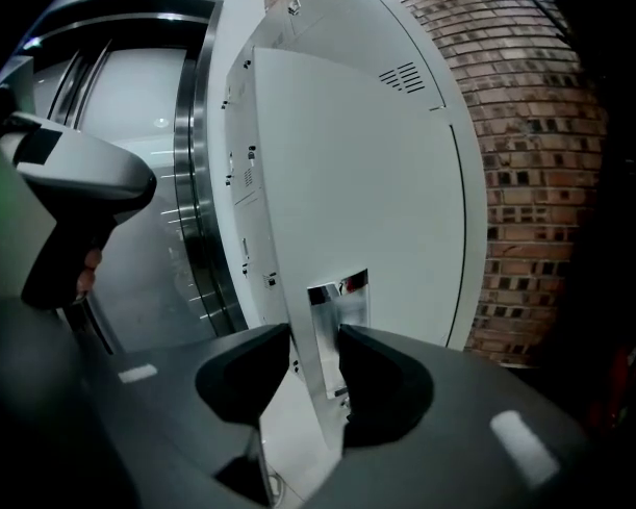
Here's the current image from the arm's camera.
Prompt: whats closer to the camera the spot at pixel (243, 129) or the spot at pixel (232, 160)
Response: spot at pixel (243, 129)

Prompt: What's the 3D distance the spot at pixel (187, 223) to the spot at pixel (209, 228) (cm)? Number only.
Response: 16.8

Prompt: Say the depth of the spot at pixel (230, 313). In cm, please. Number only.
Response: 77.3

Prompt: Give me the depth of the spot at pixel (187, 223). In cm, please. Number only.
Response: 69.4

